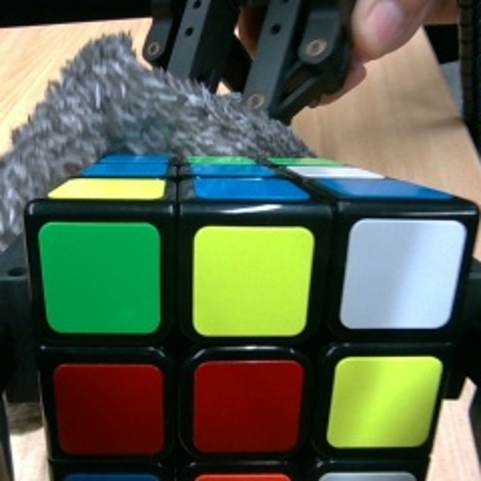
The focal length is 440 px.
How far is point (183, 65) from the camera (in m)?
0.151
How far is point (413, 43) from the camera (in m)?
0.349
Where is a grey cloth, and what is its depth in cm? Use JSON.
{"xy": [117, 107], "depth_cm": 11.5}
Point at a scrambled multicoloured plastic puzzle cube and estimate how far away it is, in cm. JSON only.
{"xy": [247, 281], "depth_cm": 6.5}
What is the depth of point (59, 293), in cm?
6.5
